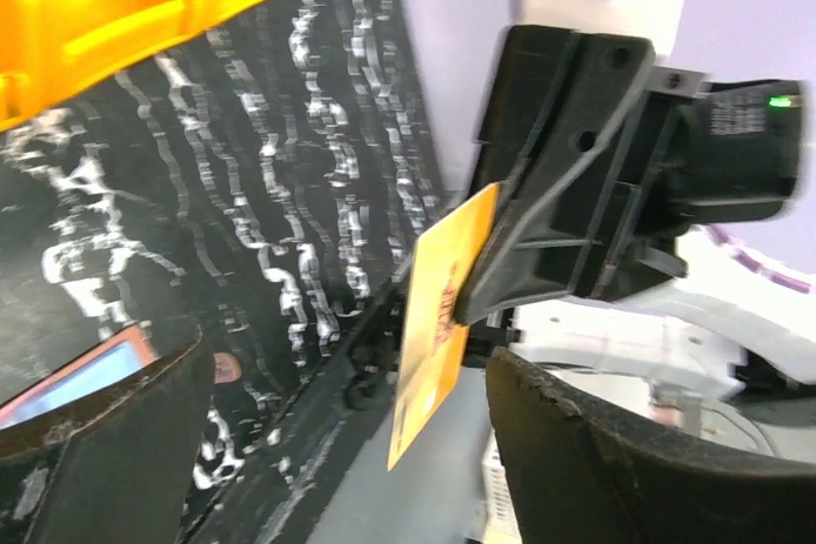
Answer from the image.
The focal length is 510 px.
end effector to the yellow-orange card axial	1 inch
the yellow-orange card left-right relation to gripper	Right
